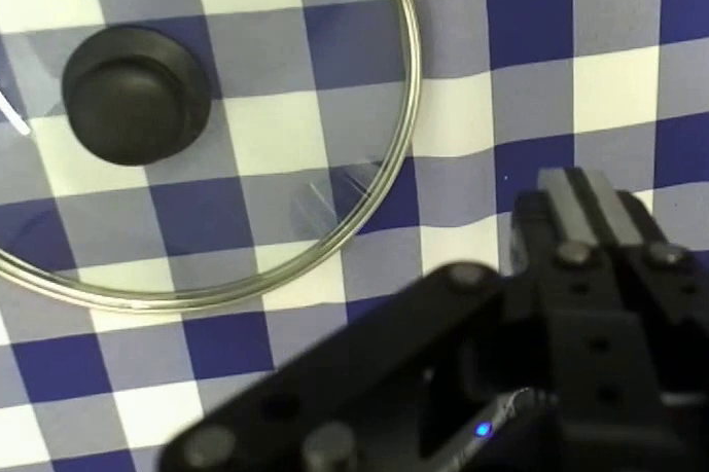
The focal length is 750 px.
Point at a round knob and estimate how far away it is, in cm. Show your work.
Location: (136, 88)
Edge pixels: (63, 96), (210, 96)
Size in the image = 210 - 63 = 147 px
Real size: about 5.8 cm
Depth = focal length * real size / size in the image = 750 * 5.8 / 147 = 29.6 cm
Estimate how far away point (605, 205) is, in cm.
15.3
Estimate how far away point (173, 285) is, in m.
0.396
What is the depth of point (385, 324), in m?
0.108
